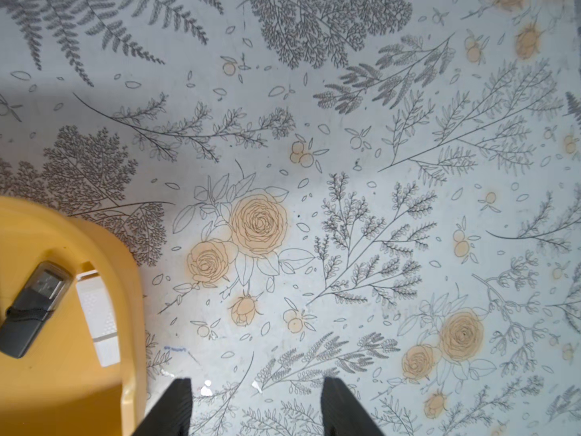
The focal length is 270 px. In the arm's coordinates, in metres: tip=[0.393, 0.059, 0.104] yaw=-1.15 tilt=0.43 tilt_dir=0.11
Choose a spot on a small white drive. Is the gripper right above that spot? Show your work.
Small white drive: pixel (91, 288)
Going straight down, the gripper lands at: (240, 311)
Gap right in the picture ≈ -0.090 m
Gap up in the picture ≈ 0.019 m
Picture right, in the arm's axes = (cos(yaw), sin(yaw)) = (cos(-1.15), sin(-1.15)) = (0.408, -0.913)
Picture up, in the arm's axes = (-sin(yaw), cos(yaw)) = (0.913, 0.408)
Move = gap right * picture right + gap up * picture up = -0.090 * (0.408, -0.913) + 0.019 * (0.913, 0.408) = (-0.019, 0.090) m
New position = tip + move = (0.393, 0.059) + (-0.019, 0.090) = (0.374, 0.149) m
Length of the move = sqrt((-0.019)^2 + 0.090^2) = 0.092 m
Lined up (within 0.02 m)? 0.092 >= 0.02, so no
